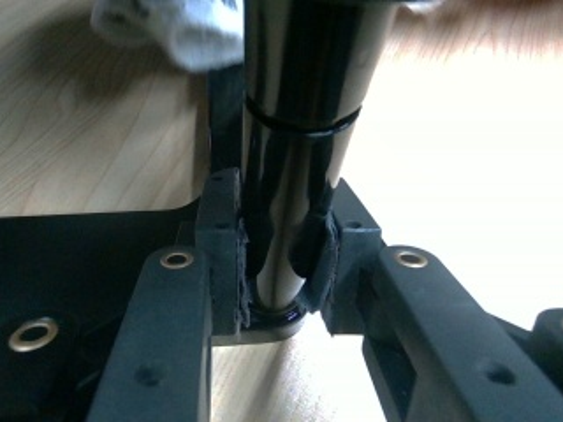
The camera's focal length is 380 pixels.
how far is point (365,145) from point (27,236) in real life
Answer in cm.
12.2
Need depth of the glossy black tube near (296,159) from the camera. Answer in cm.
6.4
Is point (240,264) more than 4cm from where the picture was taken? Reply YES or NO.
YES
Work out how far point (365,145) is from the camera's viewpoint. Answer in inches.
6.1
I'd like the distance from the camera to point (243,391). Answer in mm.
100
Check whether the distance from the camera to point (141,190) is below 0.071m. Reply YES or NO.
NO
